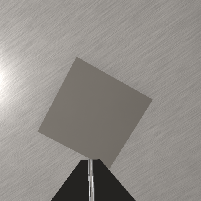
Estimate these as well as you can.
From the viewpoint of this photo, the surface at <145, 61> is 155mm away.
From the viewpoint of this photo, the tile seen at <93, 113> is 153mm away.
From the viewpoint of this photo, the surface at <89, 18> is 145mm away.
From the viewpoint of this photo, the surface at <186, 48> is 155mm away.
From the viewpoint of this photo, the surface at <26, 127> is 158mm away.
From the viewpoint of this photo, the surface at <153, 119> is 165mm away.
In camera coordinates, the surface at <175, 11> has a depth of 149mm.
